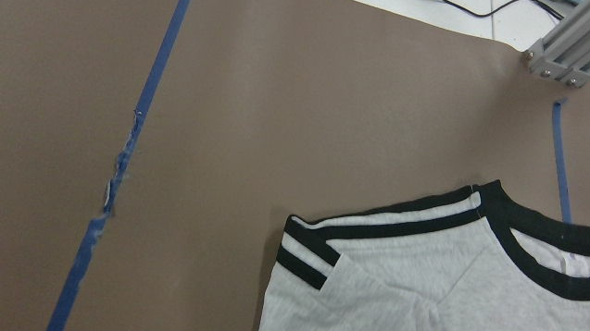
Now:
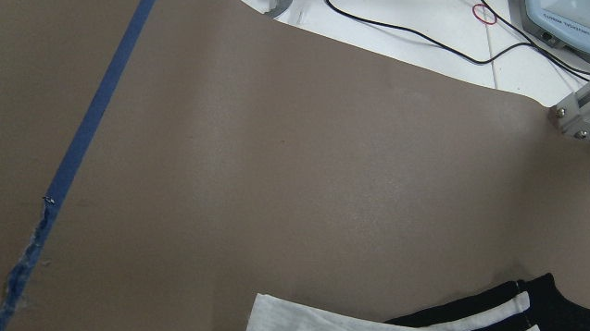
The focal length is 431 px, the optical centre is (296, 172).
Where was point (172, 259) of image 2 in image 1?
[221, 153]
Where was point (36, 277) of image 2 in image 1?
[134, 160]
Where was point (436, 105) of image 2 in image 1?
[424, 50]
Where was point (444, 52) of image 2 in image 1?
[447, 7]
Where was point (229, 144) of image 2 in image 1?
[259, 77]
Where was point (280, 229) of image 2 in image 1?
[295, 138]
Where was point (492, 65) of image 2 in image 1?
[491, 18]
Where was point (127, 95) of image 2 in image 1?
[185, 41]
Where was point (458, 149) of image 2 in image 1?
[438, 84]
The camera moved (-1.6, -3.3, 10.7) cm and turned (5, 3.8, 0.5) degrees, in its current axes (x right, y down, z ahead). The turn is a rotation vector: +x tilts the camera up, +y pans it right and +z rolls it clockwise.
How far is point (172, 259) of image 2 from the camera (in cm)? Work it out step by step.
Match in image 1: (221, 153)
Lens distortion: small
Without the rotation = (221, 153) rotated by (-5, -3.8, -0.5) degrees = (191, 191)
Shift in y = 191 - 259 = -68 px
Pixels from centre = 191 - 172 = 19 px
Depth = (focal length * move down - pixels from centre * move ahead) / shift = (431 * (-3.3) - 19 * 10.7) / (-68) = (-1422.3 - 203.3) / (-68) = -1625.6 / (-68) = 23.9 cm
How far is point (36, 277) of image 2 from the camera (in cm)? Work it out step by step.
Match in image 1: (134, 160)
Lens distortion: small
Without the rotation = (134, 160) rotated by (-5, -3.8, -0.5) degrees = (100, 199)
Shift in y = 199 - 277 = -78 px
Pixels from centre = 199 - 172 = 27 px
Depth = (focal length * move down - pixels from centre * move ahead) / shift = (431 * (-3.3) - 27 * 10.7) / (-78) = (-1422.3 - 288.9) / (-78) = -1711.2 / (-78) = 21.9 cm
